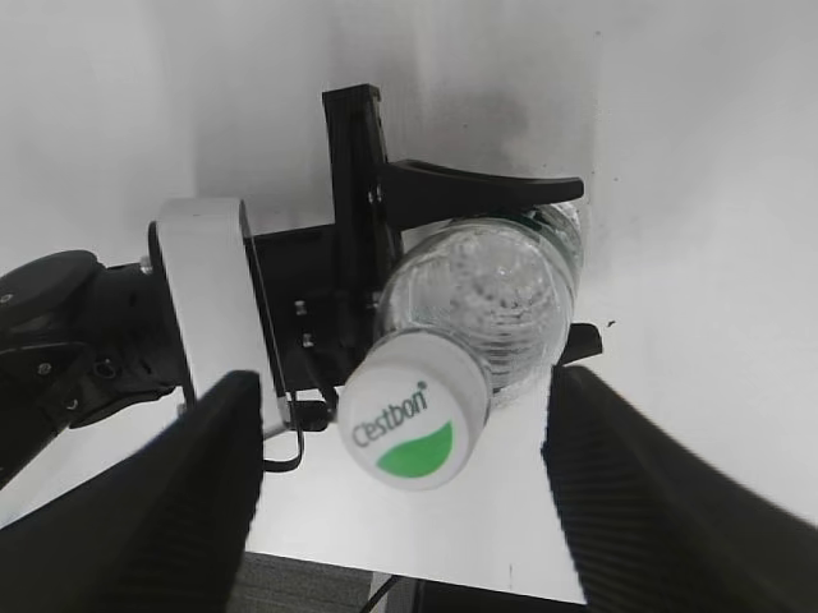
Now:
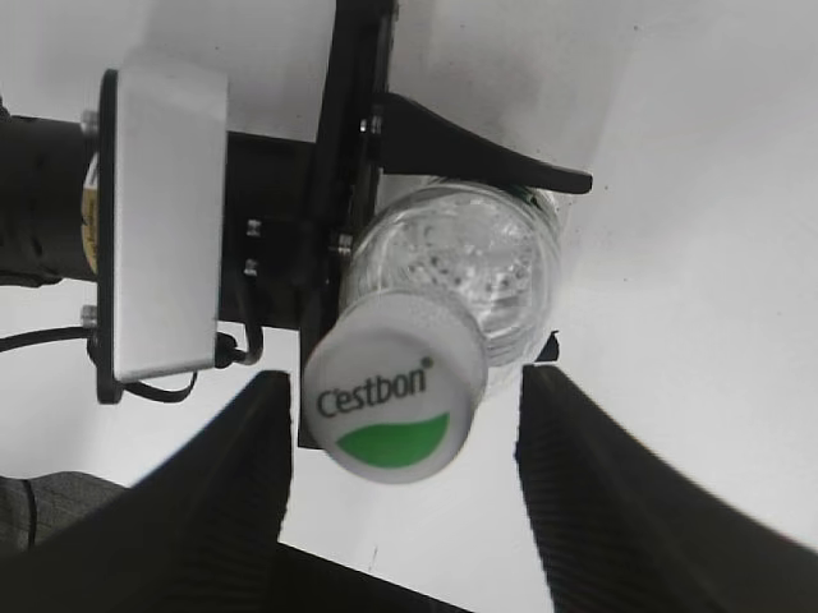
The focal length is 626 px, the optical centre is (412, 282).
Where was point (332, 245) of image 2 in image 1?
[369, 303]
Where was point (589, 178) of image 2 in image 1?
[580, 182]
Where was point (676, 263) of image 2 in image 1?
[706, 229]
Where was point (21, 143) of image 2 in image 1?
[115, 289]
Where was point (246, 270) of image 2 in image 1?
[304, 343]
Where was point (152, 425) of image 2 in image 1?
[286, 497]
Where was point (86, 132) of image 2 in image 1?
[146, 273]
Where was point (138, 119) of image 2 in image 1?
[179, 254]
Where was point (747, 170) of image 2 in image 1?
[743, 125]
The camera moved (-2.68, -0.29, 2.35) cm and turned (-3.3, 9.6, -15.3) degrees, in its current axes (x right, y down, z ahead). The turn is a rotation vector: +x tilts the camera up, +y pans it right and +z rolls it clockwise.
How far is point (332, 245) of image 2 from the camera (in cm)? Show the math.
Match in image 1: (369, 303)
Lens distortion: small
Without the rotation = (369, 303) rotated by (3.3, -9.6, 15.3) degrees = (263, 241)
Disparity in x = 263 - 332 = -69 px
Pixels from centre = 263 - 412 = -149 px
Depth = (focal length * move right - pixels from centre * move ahead) / disparity = (626 * (-2.68) - (-149) * 2.35) / (-69) = (-1677.68 - (-350.15)) / (-69) = -1327.53 / (-69) = 19.2 cm
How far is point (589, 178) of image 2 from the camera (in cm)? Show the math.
Match in image 1: (580, 182)
Lens distortion: small
Without the rotation = (580, 182) rotated by (3.3, -9.6, 15.3) degrees = (498, 182)
Disparity in x = 498 - 589 = -91 px
Pixels from centre = 498 - 412 = 86 px
Depth = (focal length * move right - pixels from centre * move ahead) / disparity = (626 * (-2.68) - 86 * 2.35) / (-91) = (-1677.68 - 202.1) / (-91) = -1879.78 / (-91) = 20.7 cm
